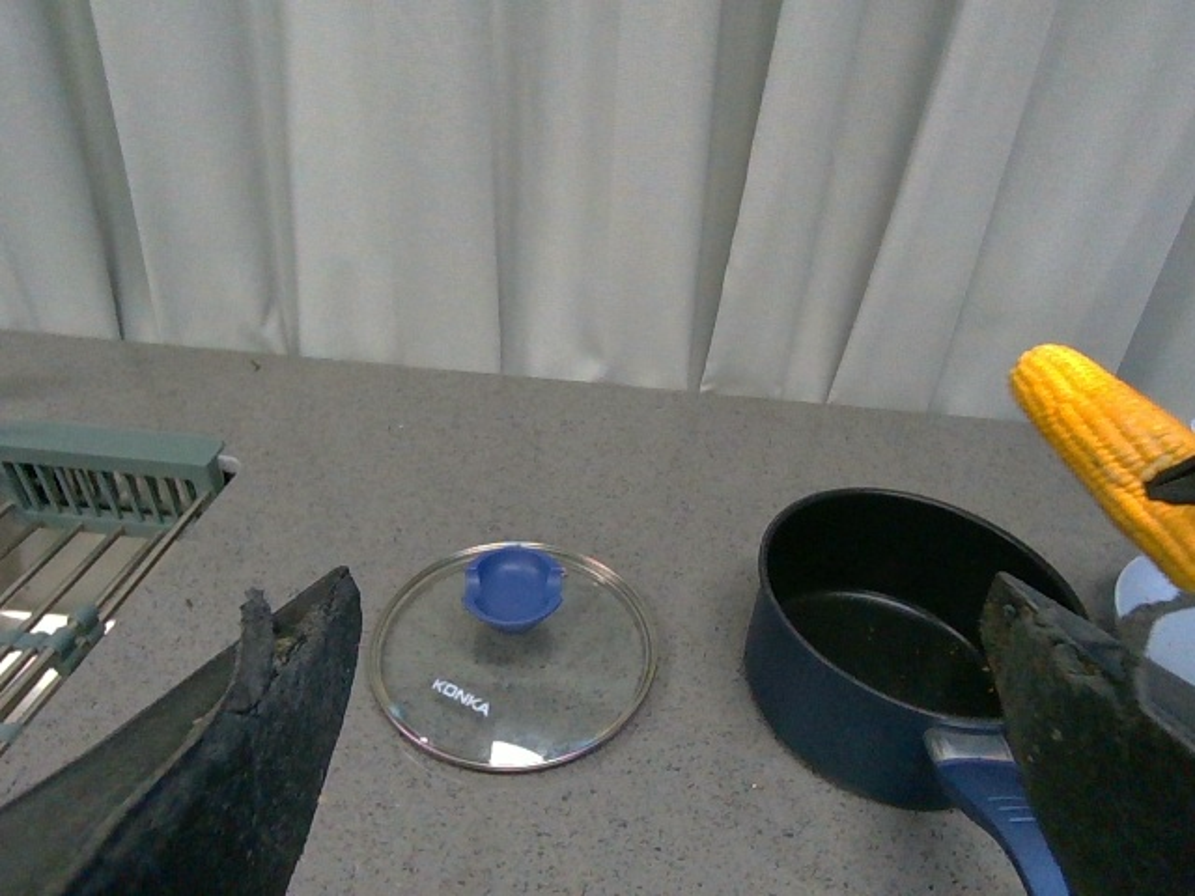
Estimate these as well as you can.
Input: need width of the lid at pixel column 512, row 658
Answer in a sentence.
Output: From the image, the width of the lid at pixel column 512, row 658 is estimated at 169 millimeters.
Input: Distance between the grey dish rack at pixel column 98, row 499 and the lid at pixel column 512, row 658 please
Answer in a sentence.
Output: Measured in 3D, the distance from the grey dish rack at pixel column 98, row 499 to the lid at pixel column 512, row 658 is 428 millimeters.
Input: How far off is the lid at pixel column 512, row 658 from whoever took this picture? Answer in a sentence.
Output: The depth at the lid at pixel column 512, row 658 is 444 millimeters.
